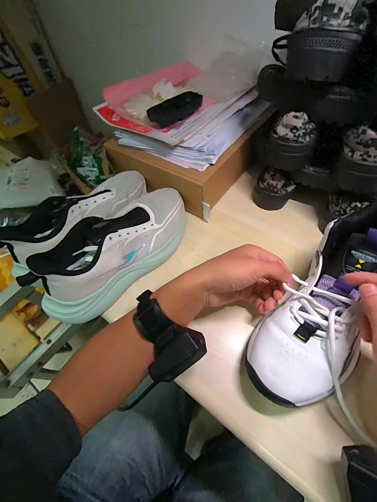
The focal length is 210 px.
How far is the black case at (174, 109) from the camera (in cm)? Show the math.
Edges: (150, 121), (203, 97)
True size parallel to the image plane ~ 11.6 cm
Size in the image = sqrt((203 - 150)**2 + (121 - 97)**2) = 58 px
Distance from the camera = focal length * true size / size in the image = 210 * 11.6 / 58 = 42.0 cm
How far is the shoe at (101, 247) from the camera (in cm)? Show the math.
Edges: (40, 305), (182, 202)
True size parallel to the image plane ~ 28.2 cm
Size in the image = sqrt((182 - 40)**2 + (305 - 202)**2) = 175 px
Distance from the camera = focal length * true size / size in the image = 210 * 28.2 / 175 = 33.8 cm
